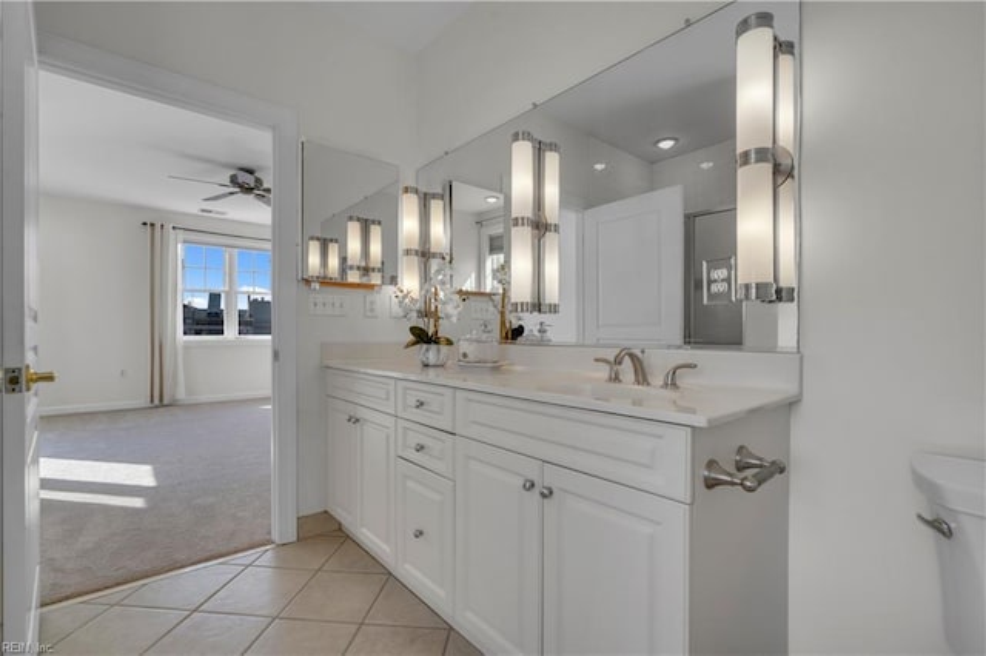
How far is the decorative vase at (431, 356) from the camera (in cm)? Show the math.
Opposite edges: (418, 353), (448, 353)
Actual size ≈ 14.3 cm
Apparent size = 448 - 418 = 30 px
Focal length ≈ 450 px
Distance from the camera = focal length · actual size / apparent size = 450 · 14.3 / 30 = 214.5 cm
